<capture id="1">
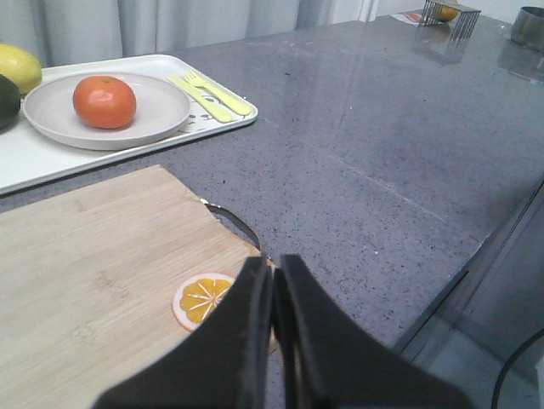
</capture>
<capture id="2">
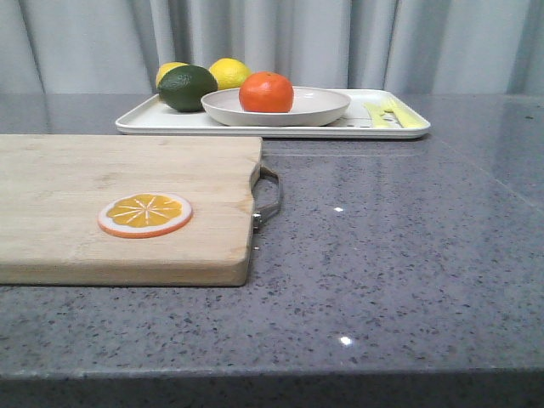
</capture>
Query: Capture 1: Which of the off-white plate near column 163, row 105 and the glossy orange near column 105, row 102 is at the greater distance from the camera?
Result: off-white plate
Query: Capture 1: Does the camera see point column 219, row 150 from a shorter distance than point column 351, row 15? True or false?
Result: true
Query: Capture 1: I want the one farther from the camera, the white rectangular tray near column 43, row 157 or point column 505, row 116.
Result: point column 505, row 116
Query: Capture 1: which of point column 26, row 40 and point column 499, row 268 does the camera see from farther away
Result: point column 499, row 268
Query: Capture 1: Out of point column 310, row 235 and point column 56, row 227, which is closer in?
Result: point column 56, row 227
